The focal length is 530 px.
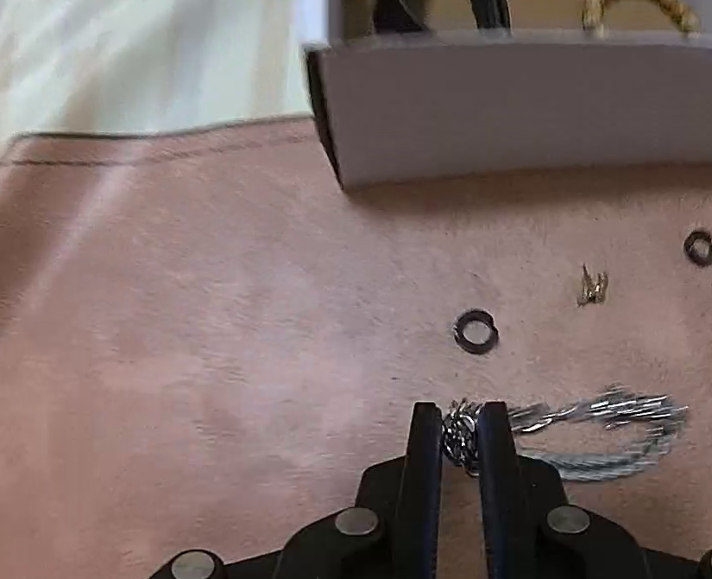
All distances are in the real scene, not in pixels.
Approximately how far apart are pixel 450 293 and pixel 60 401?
5.75 inches

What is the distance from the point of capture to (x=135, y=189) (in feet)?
0.631

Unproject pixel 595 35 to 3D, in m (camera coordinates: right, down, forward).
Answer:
(0.062, -0.069, 0.121)

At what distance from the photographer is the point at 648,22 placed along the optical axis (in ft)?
0.654

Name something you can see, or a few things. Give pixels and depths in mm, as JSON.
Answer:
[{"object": "small gold earring", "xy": [591, 289], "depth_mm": 166}]

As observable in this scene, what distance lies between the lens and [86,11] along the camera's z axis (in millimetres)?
226

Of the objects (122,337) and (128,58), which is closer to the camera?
(122,337)

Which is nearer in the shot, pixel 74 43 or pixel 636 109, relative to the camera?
pixel 636 109

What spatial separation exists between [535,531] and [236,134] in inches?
6.83

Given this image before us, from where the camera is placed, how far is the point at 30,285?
0.598 feet

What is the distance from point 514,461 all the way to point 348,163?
0.374ft

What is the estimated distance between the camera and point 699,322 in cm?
15.9

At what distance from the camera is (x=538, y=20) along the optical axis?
0.669 ft

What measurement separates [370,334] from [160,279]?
78mm

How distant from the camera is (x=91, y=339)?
0.576 ft

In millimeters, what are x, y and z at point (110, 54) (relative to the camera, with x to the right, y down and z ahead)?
(-113, -100, 200)

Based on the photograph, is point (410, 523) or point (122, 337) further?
point (122, 337)

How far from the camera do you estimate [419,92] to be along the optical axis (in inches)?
5.66
